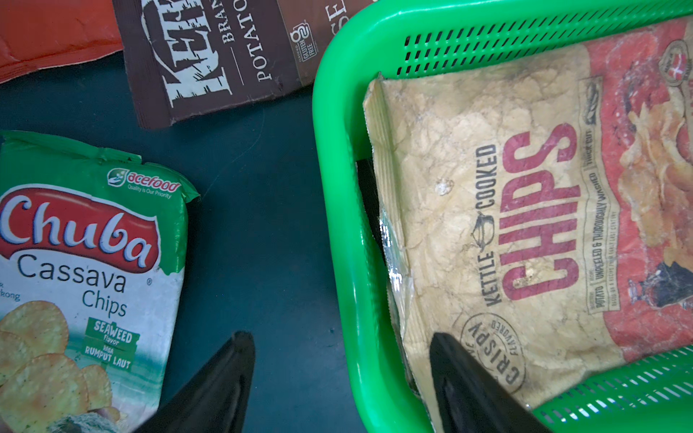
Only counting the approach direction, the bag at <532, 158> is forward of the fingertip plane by 9 cm.
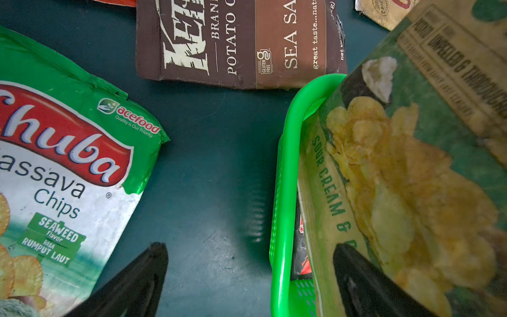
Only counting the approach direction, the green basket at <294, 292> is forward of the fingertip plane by 6 cm.
